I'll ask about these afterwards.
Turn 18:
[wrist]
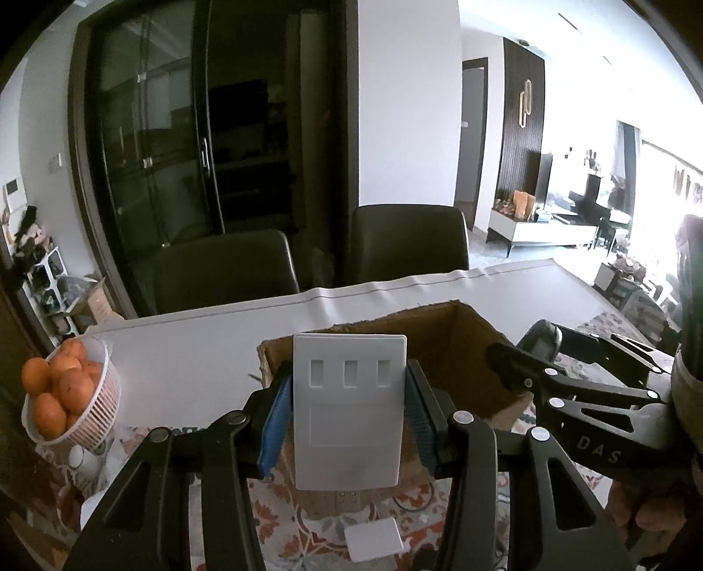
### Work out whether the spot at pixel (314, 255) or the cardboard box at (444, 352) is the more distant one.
the spot at pixel (314, 255)

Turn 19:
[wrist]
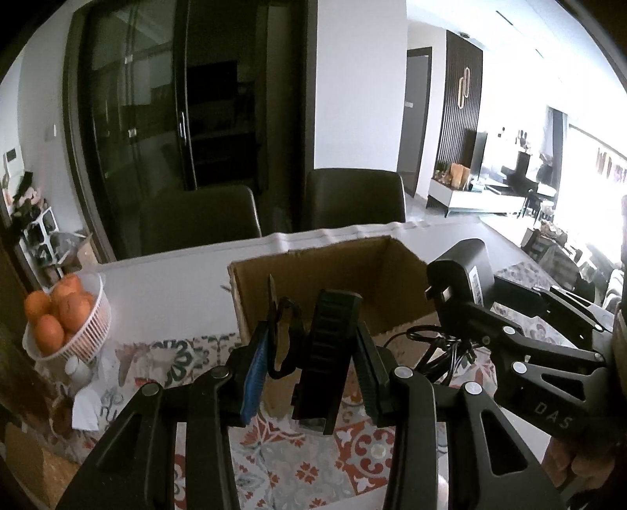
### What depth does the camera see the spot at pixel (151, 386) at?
approx. 63 millimeters

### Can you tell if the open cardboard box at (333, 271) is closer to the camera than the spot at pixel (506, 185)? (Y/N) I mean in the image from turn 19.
Y

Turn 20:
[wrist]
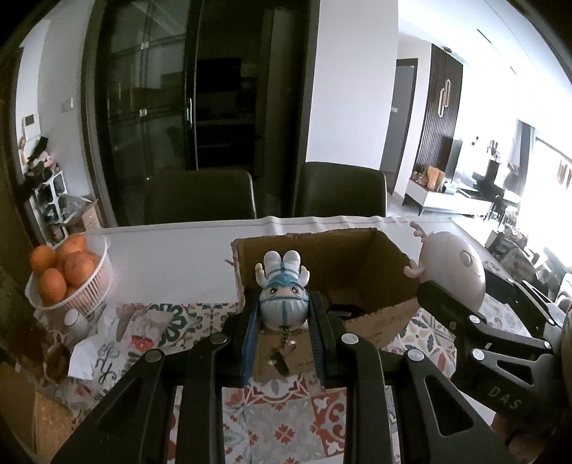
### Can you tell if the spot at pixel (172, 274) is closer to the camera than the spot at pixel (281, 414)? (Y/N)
N

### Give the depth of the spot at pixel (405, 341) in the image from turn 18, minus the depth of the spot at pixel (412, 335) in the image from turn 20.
-222 millimeters

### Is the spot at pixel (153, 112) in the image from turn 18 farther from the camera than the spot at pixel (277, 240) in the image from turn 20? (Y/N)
Y

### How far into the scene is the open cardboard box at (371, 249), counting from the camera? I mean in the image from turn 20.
approx. 352 millimeters

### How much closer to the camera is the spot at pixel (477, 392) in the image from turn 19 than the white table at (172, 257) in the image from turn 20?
407 millimeters

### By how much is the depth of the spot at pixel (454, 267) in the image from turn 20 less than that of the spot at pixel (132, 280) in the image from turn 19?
358 millimeters

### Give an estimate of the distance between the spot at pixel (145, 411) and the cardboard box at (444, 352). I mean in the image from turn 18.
approx. 459 millimeters

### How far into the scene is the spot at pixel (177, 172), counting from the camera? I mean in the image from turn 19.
approx. 1221 millimeters

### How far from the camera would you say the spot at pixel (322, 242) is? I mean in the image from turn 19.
approx. 599 millimeters

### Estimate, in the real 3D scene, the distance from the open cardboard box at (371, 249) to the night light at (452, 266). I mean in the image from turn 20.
approx. 248 millimeters

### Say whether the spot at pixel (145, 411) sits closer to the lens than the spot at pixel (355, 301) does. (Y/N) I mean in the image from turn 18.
Y

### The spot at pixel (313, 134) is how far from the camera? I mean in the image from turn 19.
approx. 1211 millimeters

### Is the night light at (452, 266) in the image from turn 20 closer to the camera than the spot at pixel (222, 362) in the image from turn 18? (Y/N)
Y

